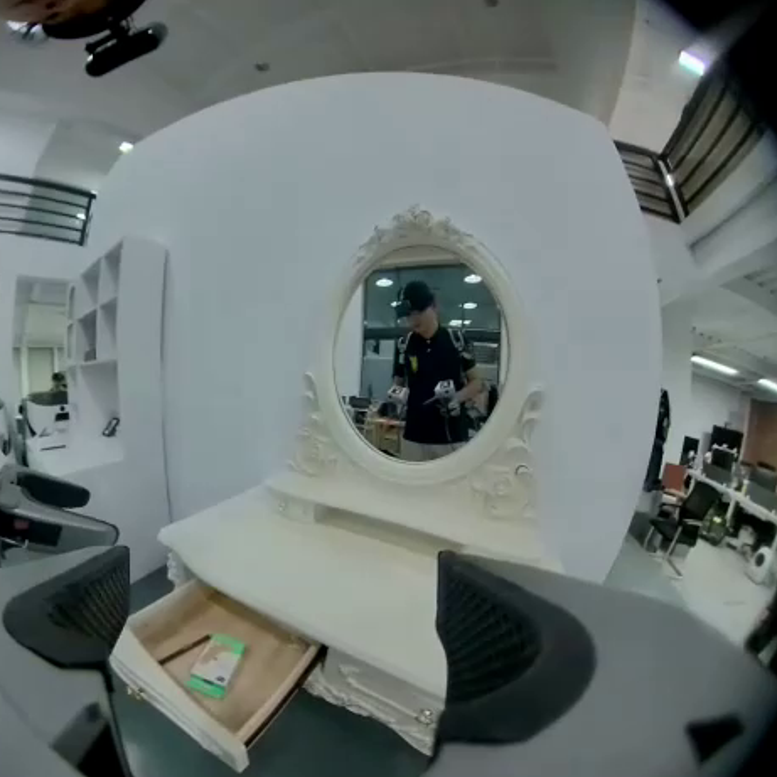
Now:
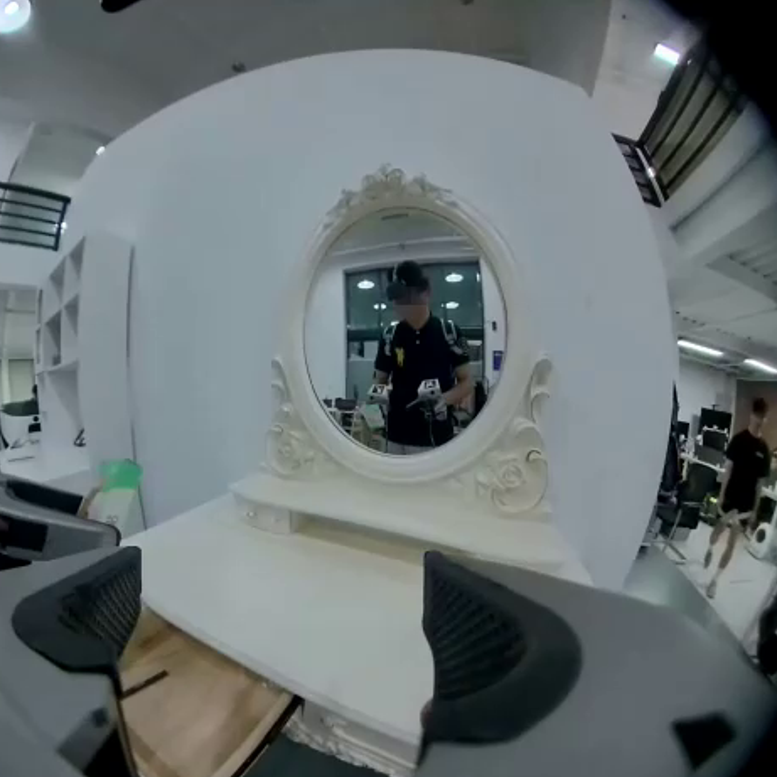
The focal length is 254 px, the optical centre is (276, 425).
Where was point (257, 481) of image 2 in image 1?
[286, 477]
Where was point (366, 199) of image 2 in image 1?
[396, 237]
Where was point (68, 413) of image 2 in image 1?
[97, 406]
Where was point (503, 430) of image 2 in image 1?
[497, 447]
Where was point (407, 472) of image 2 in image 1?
[414, 476]
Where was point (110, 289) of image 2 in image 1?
[146, 292]
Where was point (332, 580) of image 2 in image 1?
[351, 562]
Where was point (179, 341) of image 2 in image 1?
[214, 347]
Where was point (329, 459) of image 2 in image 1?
[350, 462]
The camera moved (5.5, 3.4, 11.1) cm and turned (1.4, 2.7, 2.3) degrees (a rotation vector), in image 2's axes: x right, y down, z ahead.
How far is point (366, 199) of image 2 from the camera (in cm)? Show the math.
Match in image 1: (396, 237)
Lens distortion: too large to triangulate
Estimated depth ~ 47.4 cm
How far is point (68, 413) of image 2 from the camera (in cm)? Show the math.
Match in image 1: (97, 406)
Lens distortion: too large to triangulate
Estimated depth ~ 151.3 cm
